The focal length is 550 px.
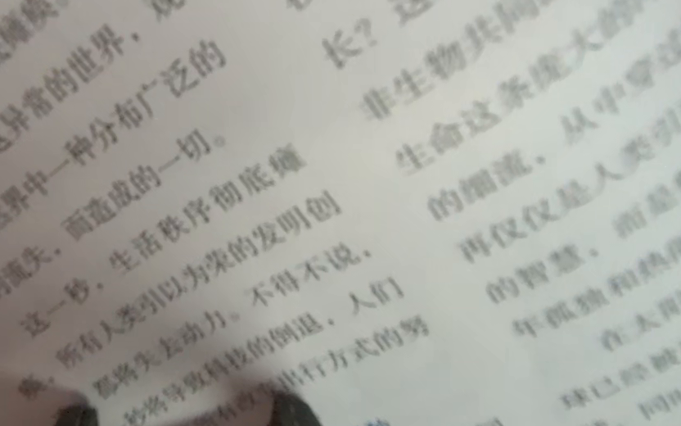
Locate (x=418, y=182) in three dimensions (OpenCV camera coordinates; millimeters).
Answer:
(9, -4, 80)

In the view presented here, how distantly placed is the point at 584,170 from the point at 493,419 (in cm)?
4.3

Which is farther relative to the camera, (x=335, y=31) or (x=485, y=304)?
(x=485, y=304)

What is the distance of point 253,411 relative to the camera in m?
0.10

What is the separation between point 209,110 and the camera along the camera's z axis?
7.0 centimetres

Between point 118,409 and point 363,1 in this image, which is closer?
point 363,1

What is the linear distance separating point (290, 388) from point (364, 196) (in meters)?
0.04

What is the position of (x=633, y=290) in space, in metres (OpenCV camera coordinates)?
(0.040, 0.009, 0.096)

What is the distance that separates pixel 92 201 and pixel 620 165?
7.2 cm

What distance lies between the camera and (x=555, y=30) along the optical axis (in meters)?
0.07

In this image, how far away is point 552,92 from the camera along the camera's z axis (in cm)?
7.7

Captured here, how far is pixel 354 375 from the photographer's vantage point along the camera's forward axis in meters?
0.10

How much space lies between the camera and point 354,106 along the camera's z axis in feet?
0.24

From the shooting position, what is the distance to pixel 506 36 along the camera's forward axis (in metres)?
0.07

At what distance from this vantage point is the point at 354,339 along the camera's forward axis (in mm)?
94

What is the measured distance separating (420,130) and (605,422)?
0.195ft

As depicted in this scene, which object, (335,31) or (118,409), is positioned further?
(118,409)

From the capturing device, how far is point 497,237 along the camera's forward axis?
86mm

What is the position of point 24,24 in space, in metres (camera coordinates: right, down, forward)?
(-0.038, -0.021, 0.058)

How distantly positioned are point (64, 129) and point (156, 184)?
0.59 inches

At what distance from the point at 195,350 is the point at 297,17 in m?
0.05
